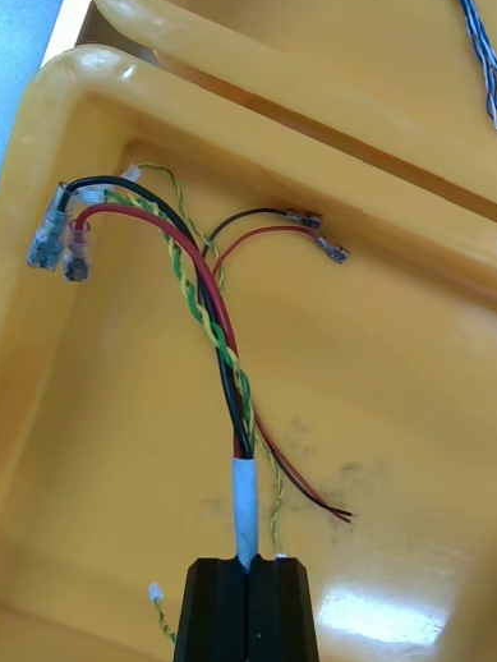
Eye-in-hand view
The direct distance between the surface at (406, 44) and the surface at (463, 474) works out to twenty-one centimetres.
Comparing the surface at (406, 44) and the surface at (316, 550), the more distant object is the surface at (316, 550).
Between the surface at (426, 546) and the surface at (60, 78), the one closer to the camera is the surface at (60, 78).
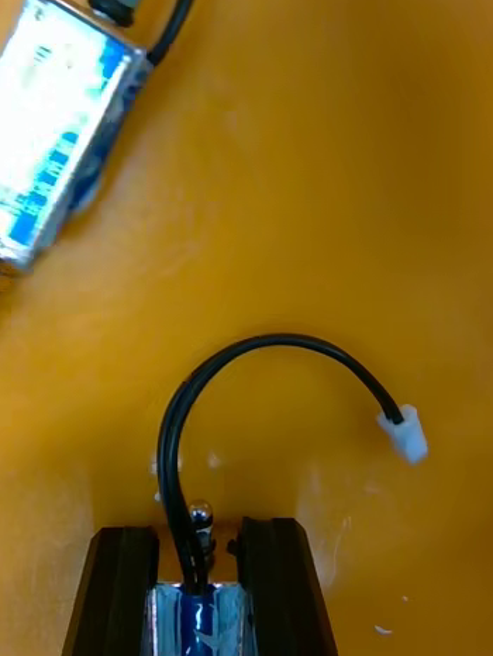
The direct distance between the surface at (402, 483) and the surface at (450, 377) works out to two centimetres.
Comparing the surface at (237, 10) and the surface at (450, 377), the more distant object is the surface at (450, 377).
